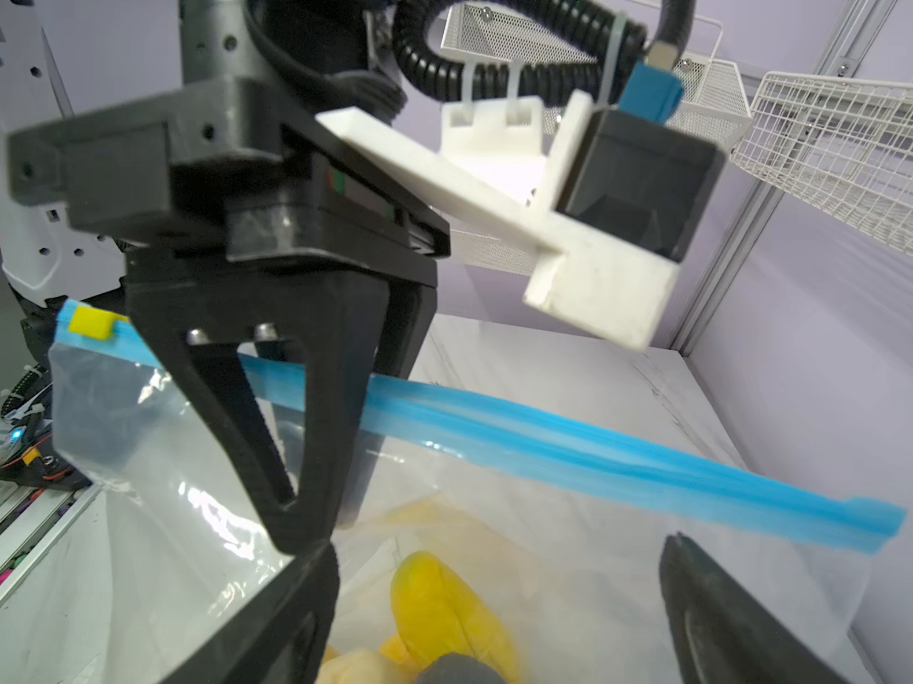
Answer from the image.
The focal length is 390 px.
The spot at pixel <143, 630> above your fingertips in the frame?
No

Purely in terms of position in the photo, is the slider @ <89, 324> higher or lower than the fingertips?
Higher

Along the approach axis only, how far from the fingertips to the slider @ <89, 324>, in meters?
Approximately 0.067 m

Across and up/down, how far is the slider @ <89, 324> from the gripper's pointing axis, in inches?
5.7 in left / 1.1 in up

